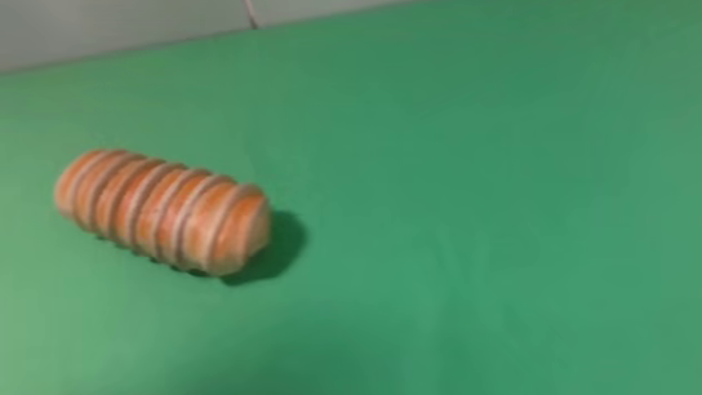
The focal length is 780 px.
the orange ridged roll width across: 60 mm
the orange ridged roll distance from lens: 448 mm
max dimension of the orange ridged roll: 139 mm
